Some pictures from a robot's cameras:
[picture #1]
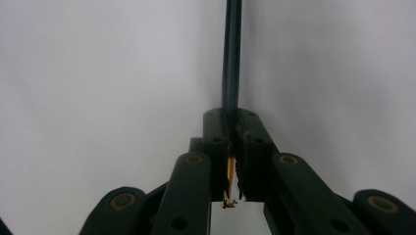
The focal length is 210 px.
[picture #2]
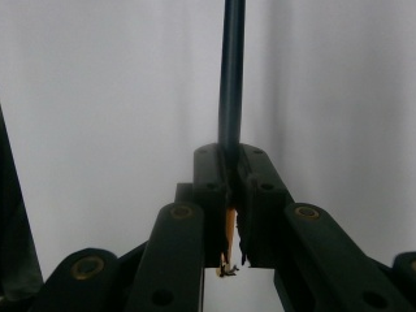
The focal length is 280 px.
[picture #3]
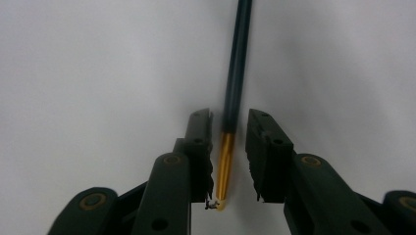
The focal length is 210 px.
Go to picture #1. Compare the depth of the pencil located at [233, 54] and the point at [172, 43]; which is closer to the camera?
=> the pencil located at [233, 54]
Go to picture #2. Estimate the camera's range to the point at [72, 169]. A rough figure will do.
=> approx. 0.18 metres
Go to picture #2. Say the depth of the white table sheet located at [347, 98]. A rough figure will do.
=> approx. 0.17 metres
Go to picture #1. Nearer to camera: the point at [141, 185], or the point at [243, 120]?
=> the point at [243, 120]
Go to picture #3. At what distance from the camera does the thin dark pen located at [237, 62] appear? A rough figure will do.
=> approx. 0.11 metres
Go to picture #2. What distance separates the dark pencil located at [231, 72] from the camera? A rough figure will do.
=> approx. 0.08 metres
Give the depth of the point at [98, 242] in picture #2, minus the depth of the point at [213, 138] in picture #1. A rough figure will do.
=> 0.11 metres
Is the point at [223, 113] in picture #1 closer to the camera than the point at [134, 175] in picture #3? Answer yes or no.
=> yes
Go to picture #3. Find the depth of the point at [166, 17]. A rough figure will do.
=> approx. 0.11 metres
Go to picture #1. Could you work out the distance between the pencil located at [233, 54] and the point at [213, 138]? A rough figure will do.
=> approx. 0.03 metres
